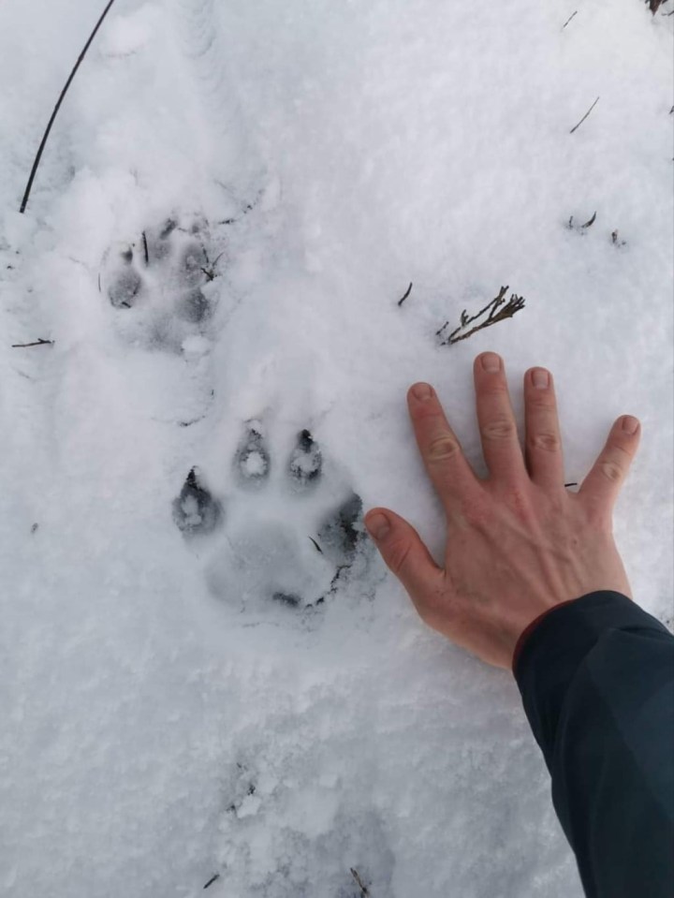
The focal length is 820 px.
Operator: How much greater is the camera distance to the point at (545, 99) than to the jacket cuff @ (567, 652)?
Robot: 12.8 cm
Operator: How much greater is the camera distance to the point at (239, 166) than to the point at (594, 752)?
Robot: 15.6 cm
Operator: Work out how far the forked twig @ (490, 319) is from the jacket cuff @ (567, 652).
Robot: 21.7 cm
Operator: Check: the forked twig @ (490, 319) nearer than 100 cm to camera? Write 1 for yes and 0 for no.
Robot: 1
